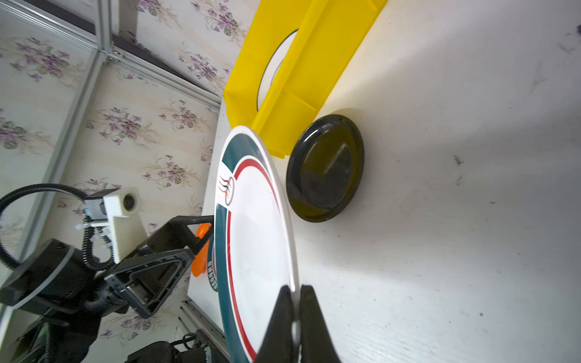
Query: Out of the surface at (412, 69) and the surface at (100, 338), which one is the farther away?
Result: the surface at (100, 338)
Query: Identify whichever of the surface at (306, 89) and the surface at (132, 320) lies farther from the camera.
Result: the surface at (132, 320)
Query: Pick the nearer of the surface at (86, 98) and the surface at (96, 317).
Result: the surface at (96, 317)
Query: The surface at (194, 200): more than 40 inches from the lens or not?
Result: no
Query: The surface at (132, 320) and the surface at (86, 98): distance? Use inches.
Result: approximately 25.4 inches
